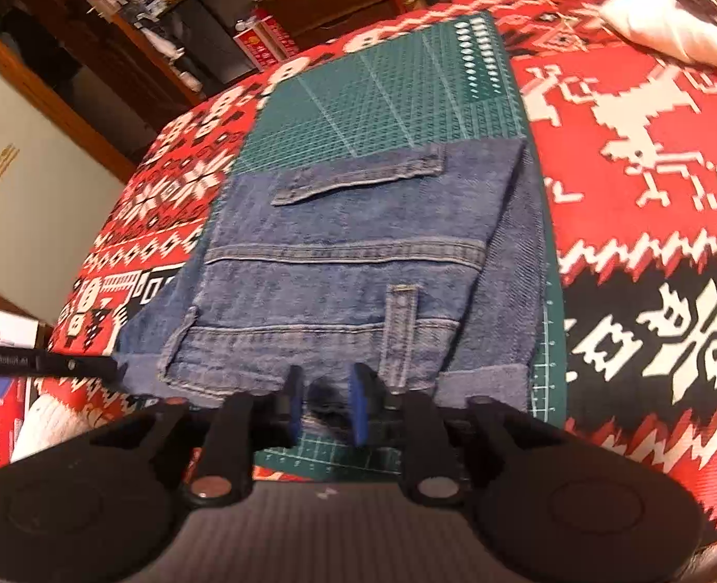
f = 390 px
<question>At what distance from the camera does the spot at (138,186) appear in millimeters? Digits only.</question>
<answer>547</answer>
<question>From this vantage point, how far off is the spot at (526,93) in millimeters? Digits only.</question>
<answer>244</answer>
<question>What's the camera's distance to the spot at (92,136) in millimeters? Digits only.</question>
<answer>1172</answer>
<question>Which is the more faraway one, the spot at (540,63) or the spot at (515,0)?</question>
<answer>spot at (515,0)</answer>
